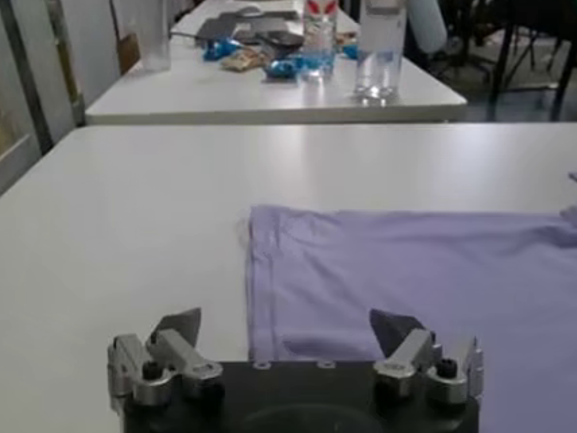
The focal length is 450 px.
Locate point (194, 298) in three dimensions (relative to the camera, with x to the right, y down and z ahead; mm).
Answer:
(-67, 59, 315)

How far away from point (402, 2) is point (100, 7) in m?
2.455

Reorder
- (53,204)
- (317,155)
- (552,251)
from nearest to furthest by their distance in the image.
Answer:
1. (552,251)
2. (53,204)
3. (317,155)

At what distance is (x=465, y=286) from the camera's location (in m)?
0.328

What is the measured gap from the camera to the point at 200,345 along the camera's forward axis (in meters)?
0.278

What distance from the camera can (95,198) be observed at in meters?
0.432

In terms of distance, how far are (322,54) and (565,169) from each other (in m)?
0.456

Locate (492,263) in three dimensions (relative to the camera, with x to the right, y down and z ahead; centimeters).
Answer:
(15.6, 3.6, 35.2)

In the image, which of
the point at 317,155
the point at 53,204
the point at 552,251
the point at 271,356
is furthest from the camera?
the point at 317,155

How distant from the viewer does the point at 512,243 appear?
0.372 m

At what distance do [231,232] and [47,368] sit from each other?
17.7 centimetres

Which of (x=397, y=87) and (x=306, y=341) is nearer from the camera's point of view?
(x=306, y=341)

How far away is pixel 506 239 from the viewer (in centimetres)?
37.7

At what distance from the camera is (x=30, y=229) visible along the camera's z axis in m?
0.382

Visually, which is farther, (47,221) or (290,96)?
(290,96)

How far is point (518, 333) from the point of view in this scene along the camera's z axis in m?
0.290

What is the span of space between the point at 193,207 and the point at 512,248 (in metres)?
0.278

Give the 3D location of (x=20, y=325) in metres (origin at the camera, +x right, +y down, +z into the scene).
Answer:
(-0.181, 0.074, 0.287)

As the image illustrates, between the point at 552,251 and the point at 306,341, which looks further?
the point at 552,251

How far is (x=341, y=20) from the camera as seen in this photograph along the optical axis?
56.32 inches

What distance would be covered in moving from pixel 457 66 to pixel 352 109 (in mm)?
3565

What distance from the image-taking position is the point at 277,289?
0.325 metres

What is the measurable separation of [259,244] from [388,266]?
0.105 m
